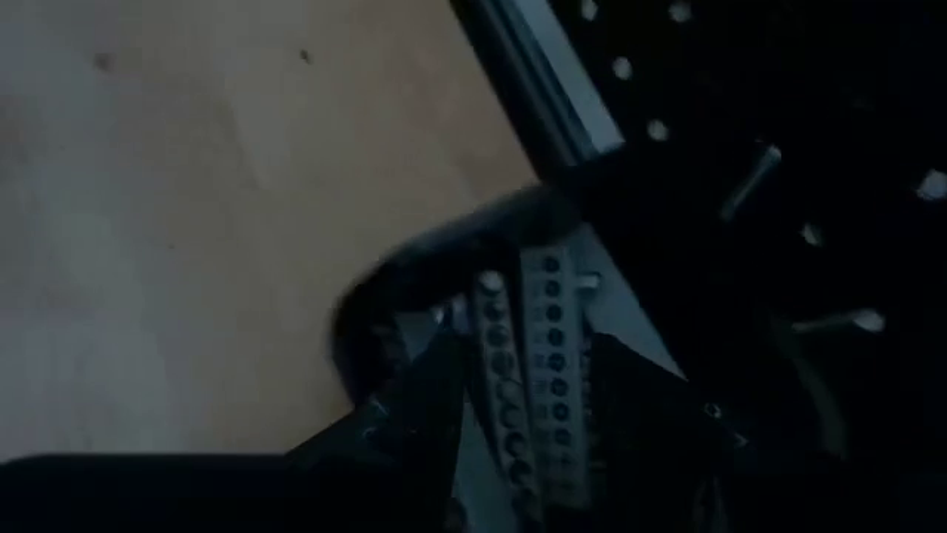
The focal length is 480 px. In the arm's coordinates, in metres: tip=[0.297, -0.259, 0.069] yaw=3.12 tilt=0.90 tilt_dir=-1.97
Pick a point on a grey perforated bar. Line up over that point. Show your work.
Grey perforated bar: pixel (509, 407)
Spot straight below the gripper: (478, 375)
Error right in the picture ≈ 0.009 m
Error up in the picture ≈ -0.008 m
Picture right, in the arm's axes = (cos(yaw), sin(yaw)) = (cos(3.12), sin(3.12)) = (-1.000, 0.022)
Picture up, in the arm's axes = (-sin(yaw), cos(yaw)) = (-0.022, -1.000)
Move = error right · picture right + error up · picture up = 0.009 · (-1.000, 0.022) + (-0.008) · (-0.022, -1.000) = (-0.009, 0.008) m
New position = tip + move = (0.297, -0.259) + (-0.009, 0.008) = (0.288, -0.251) m
Distance to move = √((-0.009)² + 0.008²) = 0.012 m
Already lined up (within 0.02 m)? 0.012 < 0.02, so yes
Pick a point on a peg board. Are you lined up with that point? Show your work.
Peg board: pixel (770, 148)
Spot straight below the gripper: (478, 375)
Error right in the picture ≈ 0.096 m
Error up in the picture ≈ 0.082 m
Picture right, in the arm's axes = (cos(yaw), sin(yaw)) = (cos(3.12), sin(3.12)) = (-1.000, 0.022)
Picture up, in the arm's axes = (-sin(yaw), cos(yaw)) = (-0.022, -1.000)
Move = error right · picture right + error up · picture up = 0.096 · (-1.000, 0.022) + 0.082 · (-0.022, -1.000) = (-0.098, -0.080) m
New position = tip + move = (0.297, -0.259) + (-0.098, -0.080) = (0.199, -0.339) m
Distance to move = √((-0.098)² + (-0.080)²) = 0.127 m
Lined up (within 0.02 m)? 0.127 ≥ 0.02, so no
